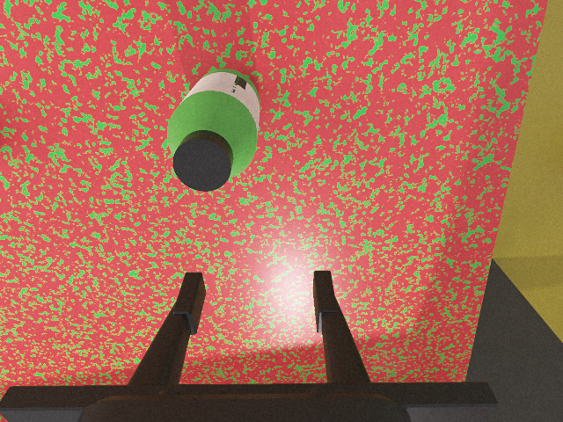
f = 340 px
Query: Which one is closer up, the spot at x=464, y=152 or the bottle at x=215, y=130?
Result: The bottle at x=215, y=130
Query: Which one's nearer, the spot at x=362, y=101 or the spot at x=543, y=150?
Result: The spot at x=362, y=101
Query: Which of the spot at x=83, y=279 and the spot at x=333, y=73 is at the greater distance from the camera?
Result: The spot at x=83, y=279
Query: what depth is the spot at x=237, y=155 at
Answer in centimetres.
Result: About 19.3 cm
